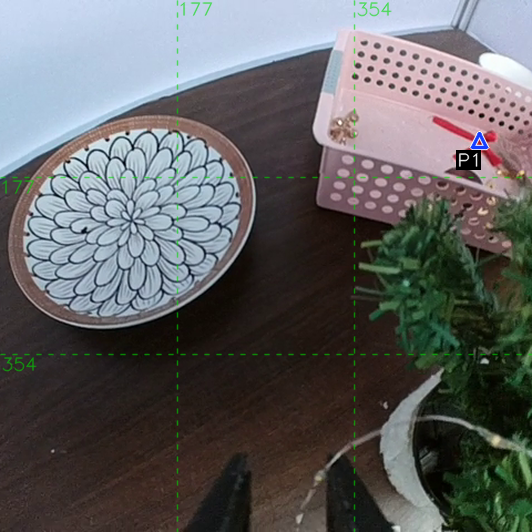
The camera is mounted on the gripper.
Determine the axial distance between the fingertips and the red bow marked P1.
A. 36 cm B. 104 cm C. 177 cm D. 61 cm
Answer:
A
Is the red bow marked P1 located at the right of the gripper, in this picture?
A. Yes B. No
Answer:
A
